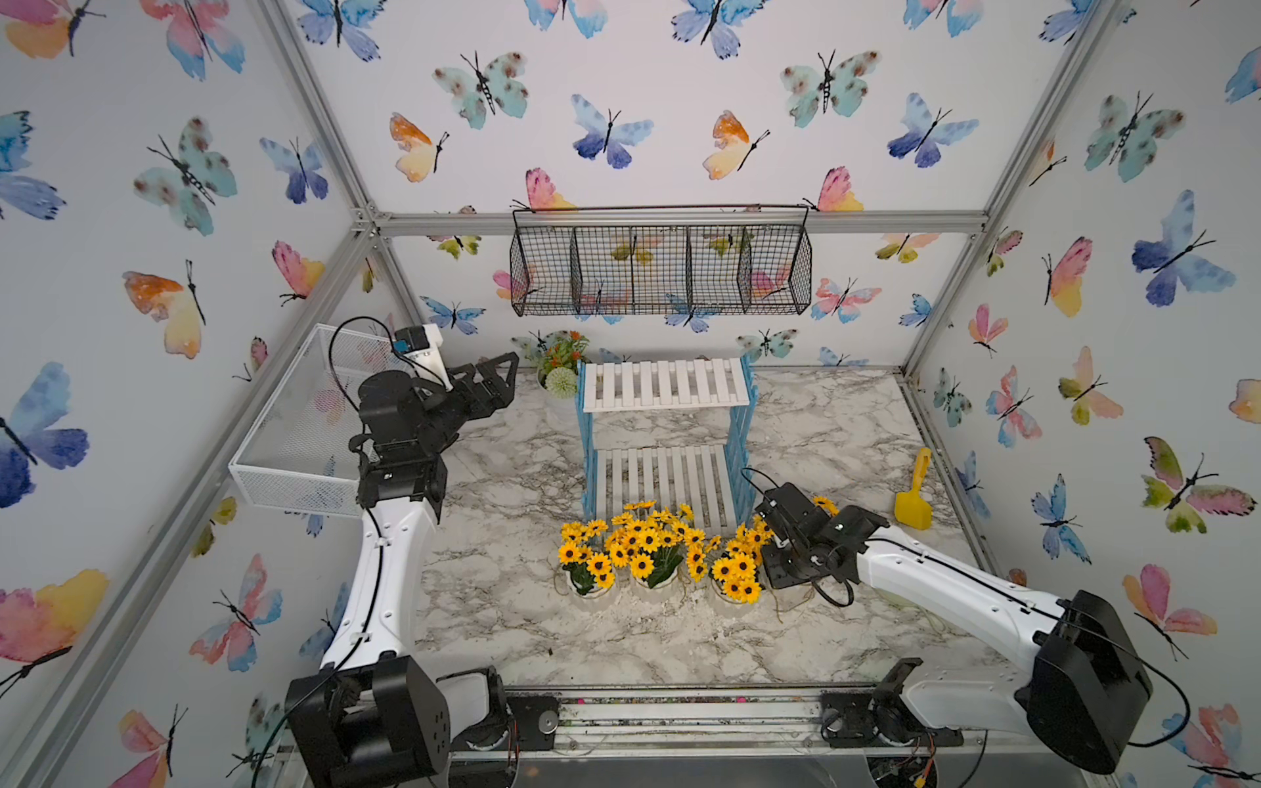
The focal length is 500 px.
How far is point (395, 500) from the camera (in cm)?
52.9
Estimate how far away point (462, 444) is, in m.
1.089
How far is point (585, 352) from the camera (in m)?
1.092
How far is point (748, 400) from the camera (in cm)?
81.0
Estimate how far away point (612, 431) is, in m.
1.118
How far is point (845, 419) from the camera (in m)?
1.141
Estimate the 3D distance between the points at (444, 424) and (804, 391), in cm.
85.2
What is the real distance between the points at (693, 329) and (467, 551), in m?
0.693
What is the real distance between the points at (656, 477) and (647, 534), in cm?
25.8
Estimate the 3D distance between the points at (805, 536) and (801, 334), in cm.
68.8
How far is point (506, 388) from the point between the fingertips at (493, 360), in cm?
7.9
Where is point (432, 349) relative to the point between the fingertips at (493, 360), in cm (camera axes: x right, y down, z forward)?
-4.8, -0.3, -10.0
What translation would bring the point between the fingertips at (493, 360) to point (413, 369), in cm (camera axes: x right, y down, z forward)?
-6.6, 2.4, -11.4
